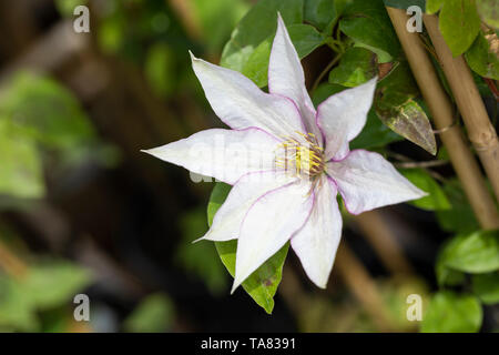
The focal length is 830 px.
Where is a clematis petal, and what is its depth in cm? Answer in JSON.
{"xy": [222, 153], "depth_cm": 42.5}
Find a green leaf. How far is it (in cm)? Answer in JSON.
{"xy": [263, 274], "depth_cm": 42.4}
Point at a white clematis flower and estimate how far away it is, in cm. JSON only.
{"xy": [286, 162], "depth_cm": 43.9}
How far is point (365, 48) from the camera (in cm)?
42.4
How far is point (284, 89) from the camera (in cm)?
41.4
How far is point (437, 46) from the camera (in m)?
0.41
